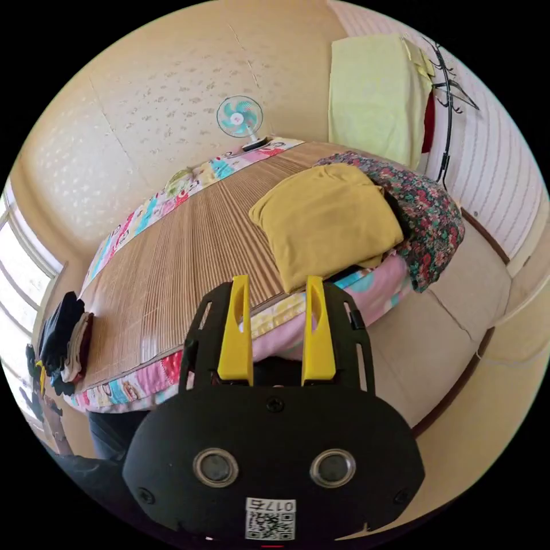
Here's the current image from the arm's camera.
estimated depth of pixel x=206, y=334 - 7 centimetres.
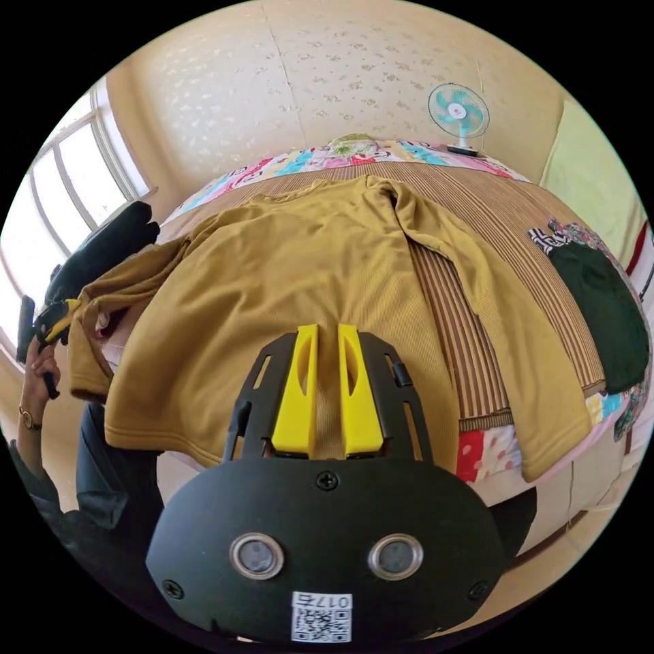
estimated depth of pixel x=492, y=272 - 15 centimetres.
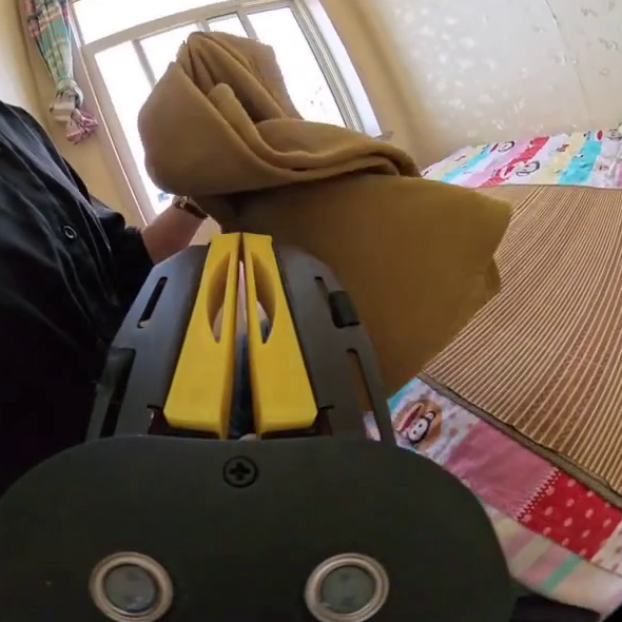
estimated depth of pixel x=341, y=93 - 185 centimetres.
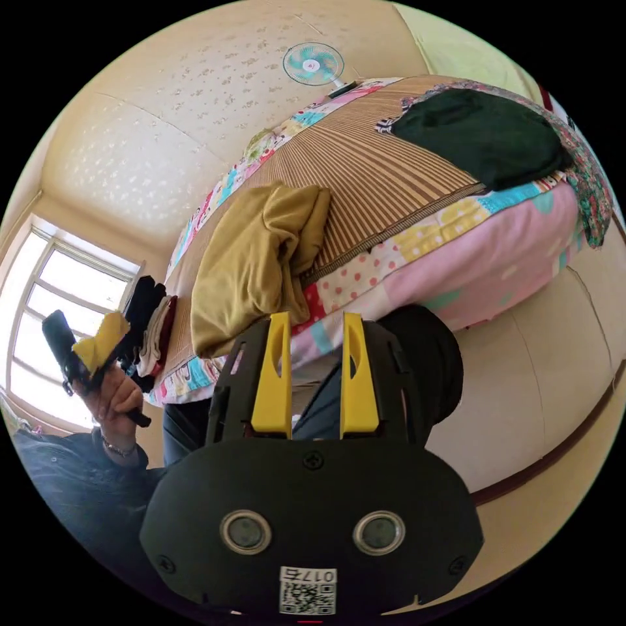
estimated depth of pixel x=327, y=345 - 23 centimetres.
